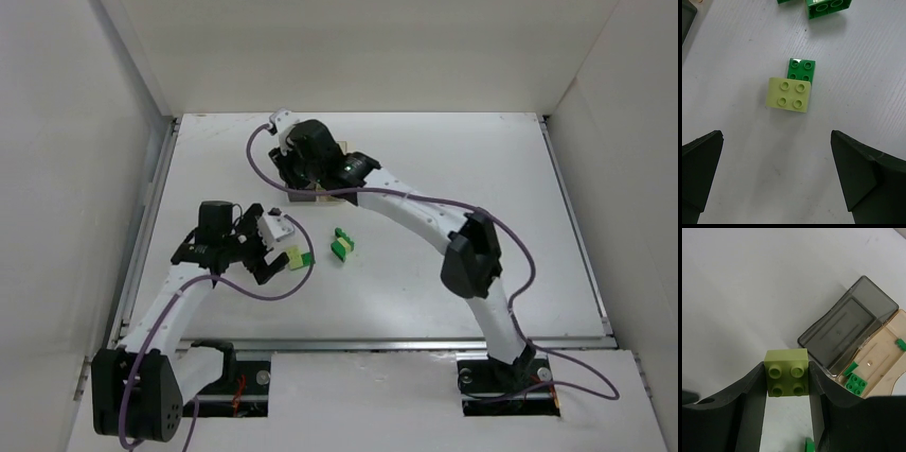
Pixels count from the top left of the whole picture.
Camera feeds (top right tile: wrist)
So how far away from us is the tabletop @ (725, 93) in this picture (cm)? 24.2 centimeters.
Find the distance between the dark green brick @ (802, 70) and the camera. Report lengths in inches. Roughly 8.7 inches.
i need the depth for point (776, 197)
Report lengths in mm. About 235 millimeters.
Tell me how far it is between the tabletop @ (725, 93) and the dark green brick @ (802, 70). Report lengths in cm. Close to 10.7 centimeters.
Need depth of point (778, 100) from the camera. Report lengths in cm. Around 18.4 centimeters.
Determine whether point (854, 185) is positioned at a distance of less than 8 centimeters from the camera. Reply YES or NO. NO
